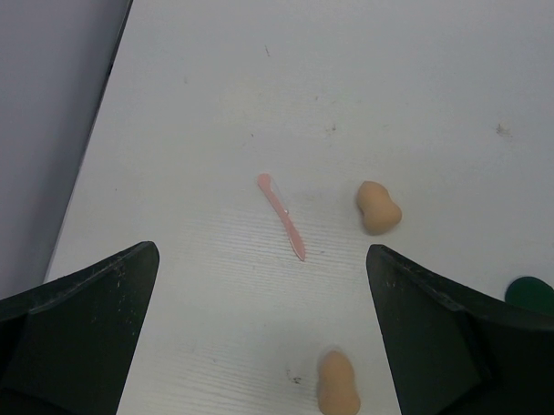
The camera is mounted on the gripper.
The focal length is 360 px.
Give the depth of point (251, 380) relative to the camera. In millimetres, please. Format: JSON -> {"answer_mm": 349}
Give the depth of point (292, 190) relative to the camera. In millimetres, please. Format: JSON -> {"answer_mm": 396}
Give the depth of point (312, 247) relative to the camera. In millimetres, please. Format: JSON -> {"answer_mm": 379}
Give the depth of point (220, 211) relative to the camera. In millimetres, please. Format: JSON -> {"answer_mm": 394}
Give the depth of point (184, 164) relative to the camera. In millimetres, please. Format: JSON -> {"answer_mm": 410}
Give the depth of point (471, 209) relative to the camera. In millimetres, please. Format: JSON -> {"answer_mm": 382}
